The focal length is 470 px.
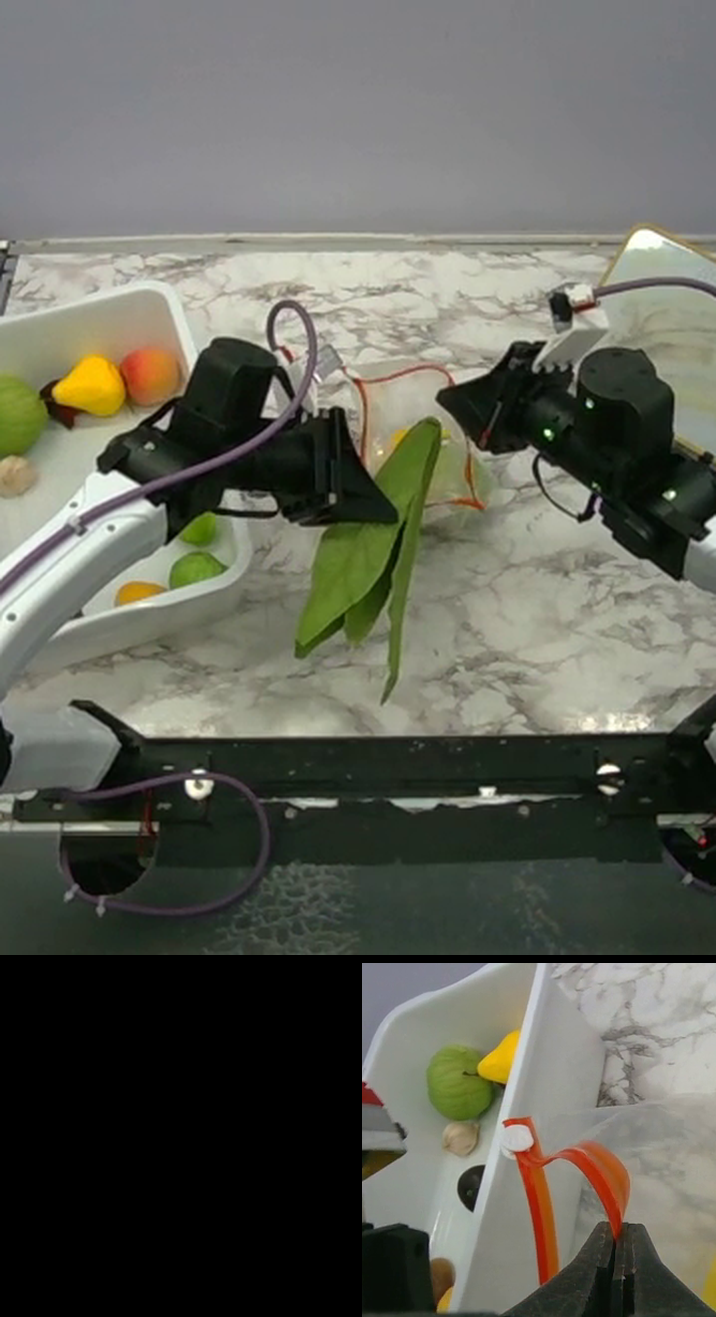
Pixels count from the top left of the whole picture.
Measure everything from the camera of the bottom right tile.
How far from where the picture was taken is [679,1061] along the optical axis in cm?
49.4

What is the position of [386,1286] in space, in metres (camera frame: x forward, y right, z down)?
(0.231, -0.069, 0.069)

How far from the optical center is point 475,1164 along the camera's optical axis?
66.9 cm

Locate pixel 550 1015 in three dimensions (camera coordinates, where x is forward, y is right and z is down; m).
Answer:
(0.476, 0.014, -0.123)

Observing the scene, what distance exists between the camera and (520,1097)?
1.394 feet

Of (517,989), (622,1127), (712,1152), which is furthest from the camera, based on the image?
(517,989)

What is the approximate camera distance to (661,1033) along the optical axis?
53.0 cm

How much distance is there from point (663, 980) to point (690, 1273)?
1.184 ft

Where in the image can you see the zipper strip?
(597, 1176)

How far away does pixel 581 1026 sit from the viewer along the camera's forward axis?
0.527 m

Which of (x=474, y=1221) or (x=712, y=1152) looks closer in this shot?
(x=474, y=1221)

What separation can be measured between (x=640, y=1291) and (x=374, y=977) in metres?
0.708

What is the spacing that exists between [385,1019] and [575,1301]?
66.3 centimetres

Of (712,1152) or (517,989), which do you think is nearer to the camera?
(712,1152)

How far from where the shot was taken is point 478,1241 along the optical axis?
1.230ft

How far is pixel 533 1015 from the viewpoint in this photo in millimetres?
447

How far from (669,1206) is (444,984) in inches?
20.31

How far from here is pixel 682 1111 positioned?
1.518 ft
